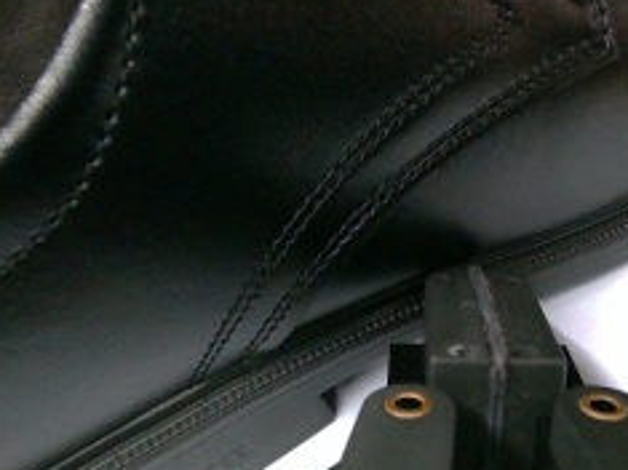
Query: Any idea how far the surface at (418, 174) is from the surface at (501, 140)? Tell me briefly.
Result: ~0.5 in
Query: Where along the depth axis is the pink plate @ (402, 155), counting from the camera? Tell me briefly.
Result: I can't spot any pink plate.
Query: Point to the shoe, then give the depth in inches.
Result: (289, 164), 2.8 in
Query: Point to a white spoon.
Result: I can't see the white spoon here.
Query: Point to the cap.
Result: I'd need a view that shows the cap, and this one doesn't.
